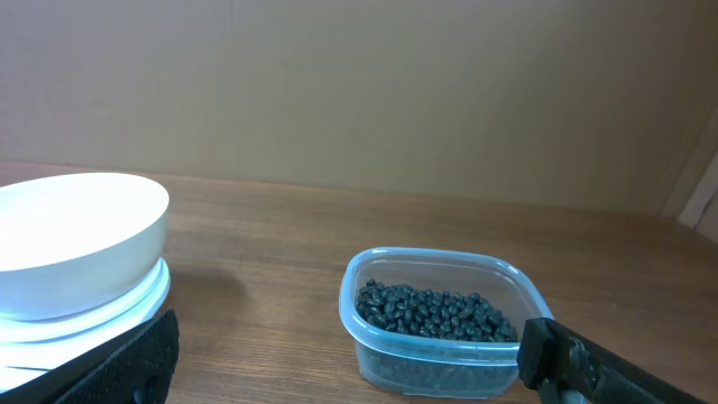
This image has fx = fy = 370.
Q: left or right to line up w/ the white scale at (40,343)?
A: left
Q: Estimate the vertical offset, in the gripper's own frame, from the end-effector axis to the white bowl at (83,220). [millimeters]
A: 98 millimeters down
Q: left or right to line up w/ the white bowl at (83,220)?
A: left
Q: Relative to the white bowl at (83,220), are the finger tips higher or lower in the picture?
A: lower
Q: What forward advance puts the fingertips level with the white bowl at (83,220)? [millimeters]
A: ~250 millimeters
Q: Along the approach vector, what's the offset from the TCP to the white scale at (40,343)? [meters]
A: ~0.13 meters
